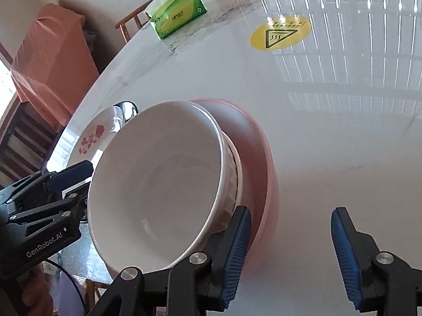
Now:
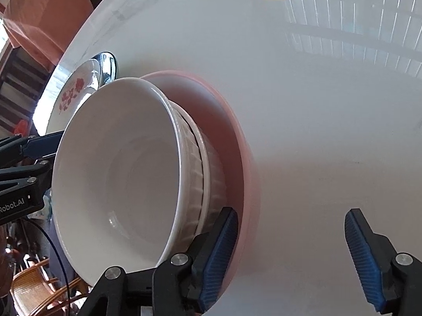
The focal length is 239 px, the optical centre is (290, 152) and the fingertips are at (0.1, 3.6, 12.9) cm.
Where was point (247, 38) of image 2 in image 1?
[253, 84]
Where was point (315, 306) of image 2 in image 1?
[340, 304]
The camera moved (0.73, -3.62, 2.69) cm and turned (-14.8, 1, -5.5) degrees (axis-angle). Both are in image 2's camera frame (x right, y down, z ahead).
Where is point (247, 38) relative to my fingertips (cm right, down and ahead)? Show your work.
In image 1: (253, 84)
Lens distortion: too large to triangulate
Estimated depth ≈ 22.1 cm
Right of the camera ≈ -4.3 cm
Down from the camera ≈ -11.7 cm
From the fingertips = (right, down, depth) - fingertips = (-4.3, -11.7, 22.1) - (0.1, 3.6, 12.9) = (-4.4, -15.3, 9.2) cm
Between the fingers? no
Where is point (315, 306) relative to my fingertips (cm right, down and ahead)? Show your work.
In image 1: (340, 304)
Lens distortion: large, but it has little effect on this depth
With the camera's turn undone = (340, 304) rotated by (14.8, -1, 5.5) degrees = (320, 231)
Shift in y = 231 - 306 = -75 px
Pixels from centre = 231 - 152 = 79 px
Depth = (focal length × move down - pixels from centre × move ahead) / shift = (239 × (-3.62) - 79 × 2.69) / (-75) = (-865.18 - 212.51) / (-75) = -1077.69 / (-75) = 14.4 cm
Right of the camera ≈ 1.8 cm
Down from the camera ≈ 11.0 cm
From the fingertips = (right, down, depth) - fingertips = (1.8, 11.0, 14.4) - (0.1, 3.6, 12.9) = (1.7, 7.4, 1.5) cm
Between the fingers? no
